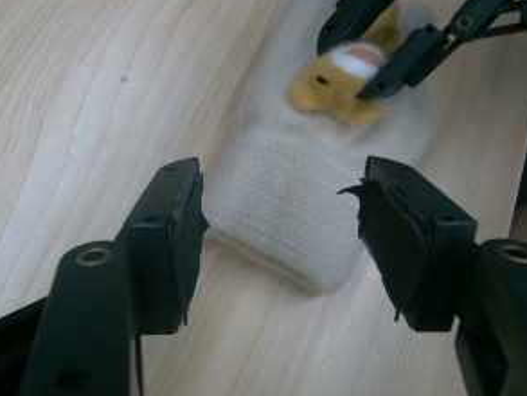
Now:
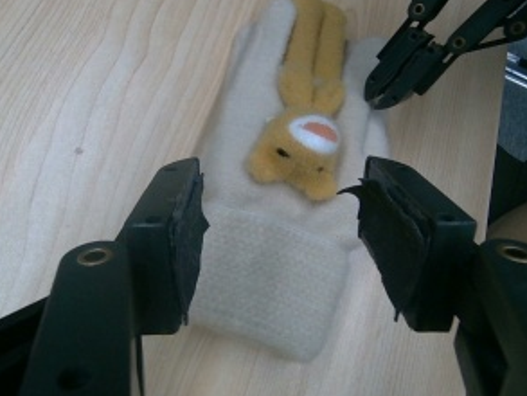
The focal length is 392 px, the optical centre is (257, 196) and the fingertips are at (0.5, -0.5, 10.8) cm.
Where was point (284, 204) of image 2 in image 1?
[322, 133]
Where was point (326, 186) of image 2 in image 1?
[365, 116]
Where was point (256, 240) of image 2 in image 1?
[293, 165]
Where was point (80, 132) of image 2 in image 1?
[126, 62]
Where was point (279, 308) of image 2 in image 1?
[309, 233]
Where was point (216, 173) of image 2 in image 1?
[260, 99]
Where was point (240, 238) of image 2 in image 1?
[278, 162]
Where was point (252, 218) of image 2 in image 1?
[291, 145]
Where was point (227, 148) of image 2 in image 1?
[272, 77]
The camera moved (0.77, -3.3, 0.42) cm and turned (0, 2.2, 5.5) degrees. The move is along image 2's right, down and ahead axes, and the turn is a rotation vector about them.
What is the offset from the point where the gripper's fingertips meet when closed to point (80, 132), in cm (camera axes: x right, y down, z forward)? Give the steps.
Match in image 1: (126, 62)
Lens distortion: small
With the camera's turn undone = (126, 62) rotated by (0, -2.2, -5.5) degrees = (97, 74)
Parallax in y = 74 - 132 = -58 px
Pixels from centre = 74 - 196 = -122 px
Depth = (focal length * move down - pixels from centre * move ahead) / parallax = (392 * (-3.3) - (-122) * 0.42) / (-58) = (-1293.6 - (-51.24)) / (-58) = -1242.36 / (-58) = 21.4 cm
Right of the camera = (x - centre x) * depth / focal length = (80 - 257) * 21.4 / 392 = -9.7 cm
Down from the camera = (y - centre y) * depth / focal length = (132 - 196) * 21.4 / 392 = -3.5 cm
Offset = (right, down, depth) - fingertips = (-9.7, -3.5, 21.4) - (0.5, -0.5, 10.8) = (-10.2, -3.0, 10.6) cm
Between the fingers? no
